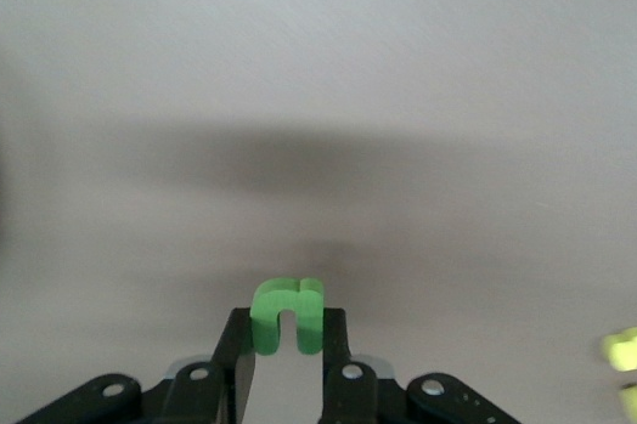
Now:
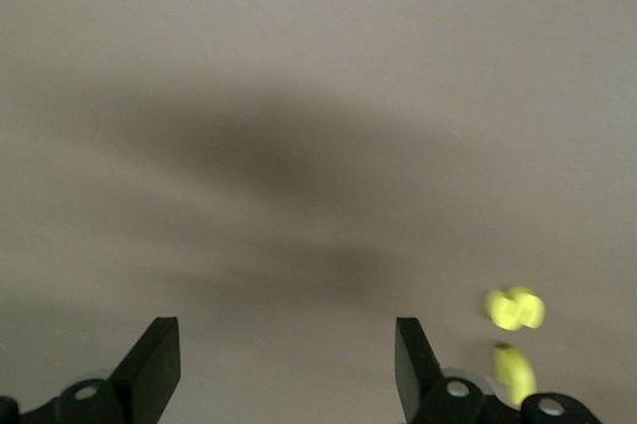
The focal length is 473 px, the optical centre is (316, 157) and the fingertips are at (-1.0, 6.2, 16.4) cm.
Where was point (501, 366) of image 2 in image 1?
[631, 405]
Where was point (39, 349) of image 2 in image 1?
out of view
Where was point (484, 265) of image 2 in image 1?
[594, 312]
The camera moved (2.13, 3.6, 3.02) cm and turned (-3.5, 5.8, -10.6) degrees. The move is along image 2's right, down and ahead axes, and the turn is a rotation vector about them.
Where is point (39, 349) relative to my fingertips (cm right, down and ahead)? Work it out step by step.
Same point in image 1: out of view, so can't triangulate
Depth by eye ≈ 23.0 cm
Right of the camera ≈ -13.6 cm
Down from the camera ≈ 9.5 cm
Offset = (right, down, depth) - fingertips = (-13.6, 9.5, 23.0) - (-1.0, 6.2, 16.4) = (-12.6, 3.3, 6.6) cm
Between the fingers? no
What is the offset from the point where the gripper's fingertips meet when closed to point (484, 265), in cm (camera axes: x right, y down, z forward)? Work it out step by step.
Same point in image 1: (594, 312)
Lens distortion: small
With the camera's turn undone = (594, 312) rotated by (3.5, -5.8, 10.6) degrees = (501, 315)
Shift in y = 315 - 265 = 50 px
Pixels from centre = 315 - 157 = 158 px
Depth = (focal length × move down - pixels from centre × move ahead) / shift = (473 × 3.6 - 158 × 3.02) / 50 = (1702.8 - 477.16) / 50 = 1225.64 / 50 = 24.5 cm
Right of the camera = (x - centre x) × depth / focal length = (484 - 316) × 24.5 / 473 = 8.7 cm
Down from the camera = (y - centre y) × depth / focal length = (265 - 157) × 24.5 / 473 = 5.6 cm
Offset = (right, down, depth) - fingertips = (8.7, 5.6, 24.5) - (-1.0, 6.2, 16.4) = (9.7, -0.6, 8.1) cm
Between the fingers? no
